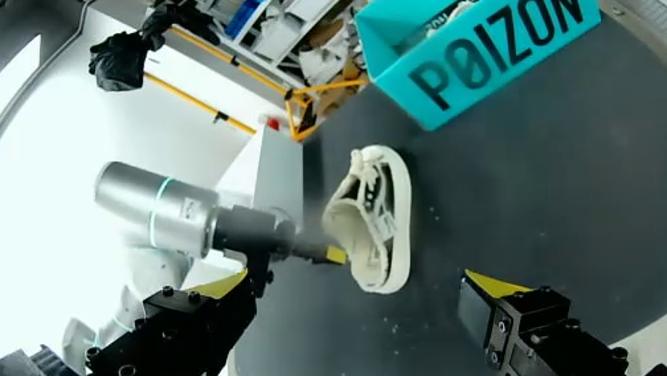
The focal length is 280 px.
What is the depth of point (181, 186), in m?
0.314
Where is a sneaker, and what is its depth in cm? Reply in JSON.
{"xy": [367, 212], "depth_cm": 38.8}
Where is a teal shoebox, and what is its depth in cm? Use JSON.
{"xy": [438, 60], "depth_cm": 36.2}
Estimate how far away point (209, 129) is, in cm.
204.6
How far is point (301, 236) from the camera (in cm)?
65.6
